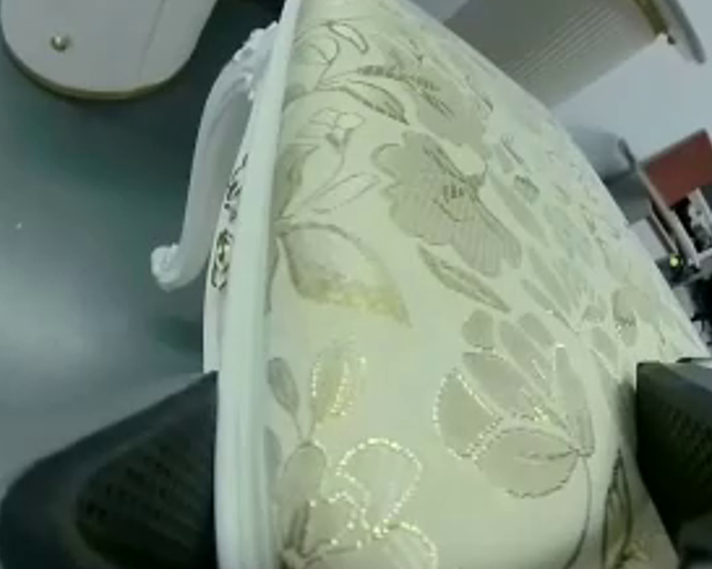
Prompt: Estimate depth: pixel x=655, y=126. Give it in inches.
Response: Roughly 46.1 inches

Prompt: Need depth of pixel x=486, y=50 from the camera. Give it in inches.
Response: Roughly 22.8 inches

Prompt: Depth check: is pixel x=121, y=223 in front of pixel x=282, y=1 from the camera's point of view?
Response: Yes

